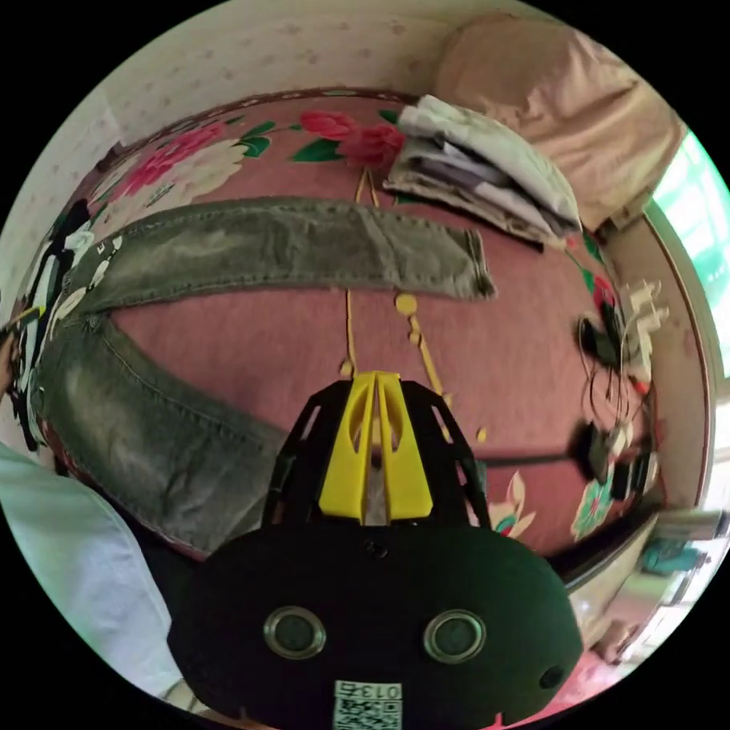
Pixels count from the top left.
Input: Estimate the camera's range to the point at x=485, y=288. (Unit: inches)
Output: Relative to the camera, the point at x=485, y=288 sits at a depth of 12.9 in.
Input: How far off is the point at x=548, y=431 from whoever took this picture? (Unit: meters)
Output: The point at x=548, y=431 appears at a camera distance of 0.294 m.
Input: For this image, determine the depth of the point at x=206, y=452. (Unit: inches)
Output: The camera sees the point at x=206, y=452 at a depth of 9.4 in.
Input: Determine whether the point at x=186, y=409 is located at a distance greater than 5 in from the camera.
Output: yes
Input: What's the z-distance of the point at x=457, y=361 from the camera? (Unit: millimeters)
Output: Measured from the camera, the point at x=457, y=361 is 308 mm away.
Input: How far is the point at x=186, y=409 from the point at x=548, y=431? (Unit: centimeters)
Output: The distance separating the point at x=186, y=409 and the point at x=548, y=431 is roughly 56.2 cm.
